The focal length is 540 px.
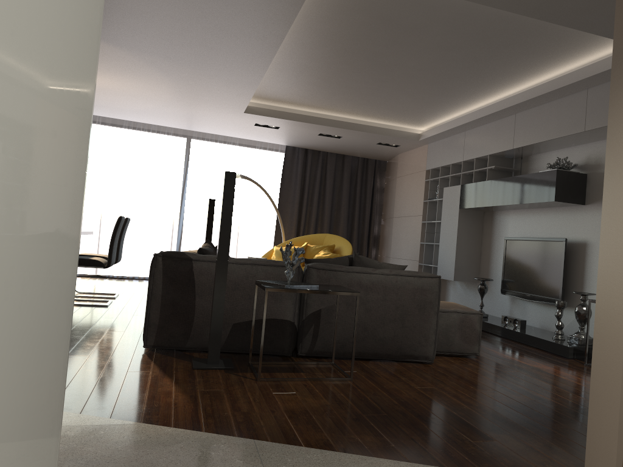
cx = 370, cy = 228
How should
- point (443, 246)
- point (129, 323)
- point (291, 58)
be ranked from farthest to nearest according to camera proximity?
point (443, 246) > point (291, 58) > point (129, 323)

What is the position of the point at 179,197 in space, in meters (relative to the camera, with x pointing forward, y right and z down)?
(9.07, -3.24, -0.52)

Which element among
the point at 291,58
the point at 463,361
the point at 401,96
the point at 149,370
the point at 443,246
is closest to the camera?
the point at 149,370

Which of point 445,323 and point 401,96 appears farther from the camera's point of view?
point 401,96

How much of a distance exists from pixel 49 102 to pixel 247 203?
889cm

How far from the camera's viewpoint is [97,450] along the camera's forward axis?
2.02m

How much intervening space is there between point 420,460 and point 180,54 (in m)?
4.29

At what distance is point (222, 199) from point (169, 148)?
618cm

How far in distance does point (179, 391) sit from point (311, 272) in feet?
4.38

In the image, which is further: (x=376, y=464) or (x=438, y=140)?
(x=438, y=140)

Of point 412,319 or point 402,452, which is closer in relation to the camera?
point 402,452

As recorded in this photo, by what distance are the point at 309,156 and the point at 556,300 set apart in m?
5.51

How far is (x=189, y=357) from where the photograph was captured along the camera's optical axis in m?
3.64

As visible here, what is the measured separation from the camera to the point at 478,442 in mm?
2463

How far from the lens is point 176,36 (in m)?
4.56

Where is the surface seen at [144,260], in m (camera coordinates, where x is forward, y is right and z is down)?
(8.85, -3.74, 0.54)

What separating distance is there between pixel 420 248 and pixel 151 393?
573 cm

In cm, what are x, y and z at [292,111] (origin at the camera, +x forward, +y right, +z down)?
(751, -108, -164)

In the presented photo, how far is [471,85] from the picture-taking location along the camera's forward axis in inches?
228

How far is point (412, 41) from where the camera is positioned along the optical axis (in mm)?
4716

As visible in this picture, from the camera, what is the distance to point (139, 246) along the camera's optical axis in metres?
8.85

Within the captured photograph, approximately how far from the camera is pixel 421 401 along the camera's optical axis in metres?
3.05

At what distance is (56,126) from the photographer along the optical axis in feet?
2.98
